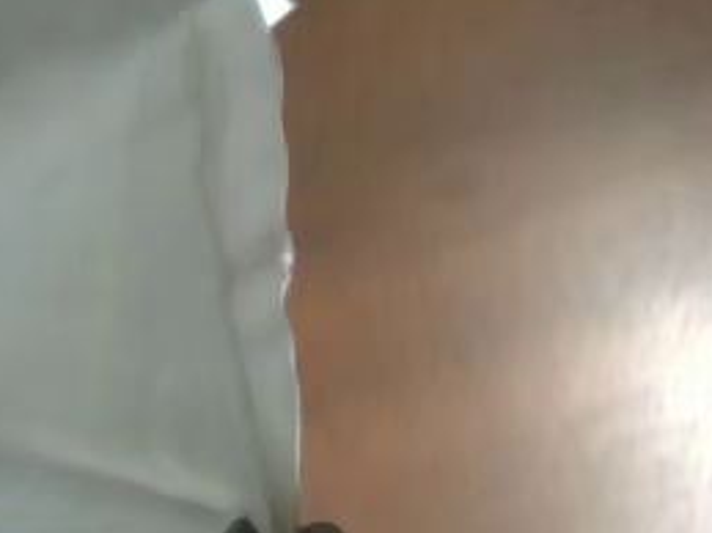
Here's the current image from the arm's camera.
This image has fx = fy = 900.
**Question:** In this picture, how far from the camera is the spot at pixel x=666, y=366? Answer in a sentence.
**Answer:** Its depth is about 34.1 cm.

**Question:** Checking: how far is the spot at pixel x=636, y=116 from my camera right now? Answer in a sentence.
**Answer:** It's 30.7 cm away.

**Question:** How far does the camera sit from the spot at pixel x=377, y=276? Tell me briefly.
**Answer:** Estimated at 31.9 cm.

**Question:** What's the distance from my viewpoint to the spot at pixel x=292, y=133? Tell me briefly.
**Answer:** 29.8 cm from the camera.

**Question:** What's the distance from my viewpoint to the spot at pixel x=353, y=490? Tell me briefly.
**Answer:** Roughly 34.9 cm from the viewpoint.

